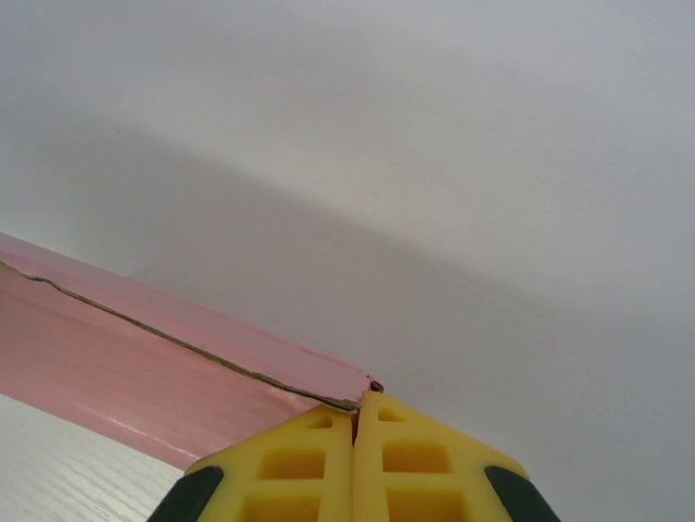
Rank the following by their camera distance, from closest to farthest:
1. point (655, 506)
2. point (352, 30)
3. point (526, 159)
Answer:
point (655, 506), point (526, 159), point (352, 30)

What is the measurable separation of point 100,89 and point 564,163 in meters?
0.30

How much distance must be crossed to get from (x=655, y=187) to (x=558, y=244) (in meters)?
0.07

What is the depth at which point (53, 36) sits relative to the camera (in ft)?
0.98

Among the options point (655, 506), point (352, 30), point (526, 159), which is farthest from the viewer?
point (352, 30)

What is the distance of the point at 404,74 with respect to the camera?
0.903 feet

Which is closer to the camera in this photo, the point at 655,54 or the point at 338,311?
the point at 338,311

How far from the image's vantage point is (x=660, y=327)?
0.22 m

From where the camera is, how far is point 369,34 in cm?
28.8

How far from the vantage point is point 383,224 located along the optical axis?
242 mm

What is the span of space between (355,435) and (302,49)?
27.5 centimetres

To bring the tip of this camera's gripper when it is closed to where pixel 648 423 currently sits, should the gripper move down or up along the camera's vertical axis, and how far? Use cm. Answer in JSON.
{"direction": "down", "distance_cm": 4.3}

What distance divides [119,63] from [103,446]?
0.24 metres

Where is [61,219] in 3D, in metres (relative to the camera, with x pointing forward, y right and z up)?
(0.252, -0.173, 0.025)

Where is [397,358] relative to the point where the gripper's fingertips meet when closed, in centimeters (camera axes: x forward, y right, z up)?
(12.4, 2.4, -1.5)

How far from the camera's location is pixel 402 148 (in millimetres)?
257

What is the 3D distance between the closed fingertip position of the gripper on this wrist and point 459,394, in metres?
0.13

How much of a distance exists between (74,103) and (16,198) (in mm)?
73

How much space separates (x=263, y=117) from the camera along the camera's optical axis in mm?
269

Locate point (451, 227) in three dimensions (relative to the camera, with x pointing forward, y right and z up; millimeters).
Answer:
(239, 57, 18)

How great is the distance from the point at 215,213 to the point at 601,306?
219 mm

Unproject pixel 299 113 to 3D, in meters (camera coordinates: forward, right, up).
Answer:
(0.269, -0.032, 0.093)

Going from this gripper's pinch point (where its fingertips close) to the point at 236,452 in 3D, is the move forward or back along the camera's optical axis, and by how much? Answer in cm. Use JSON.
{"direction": "back", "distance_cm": 2.4}

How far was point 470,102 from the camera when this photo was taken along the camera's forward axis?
0.873 ft

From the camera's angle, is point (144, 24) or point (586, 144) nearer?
point (586, 144)

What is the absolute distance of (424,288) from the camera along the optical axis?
9.00 inches

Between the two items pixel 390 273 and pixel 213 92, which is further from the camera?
pixel 213 92
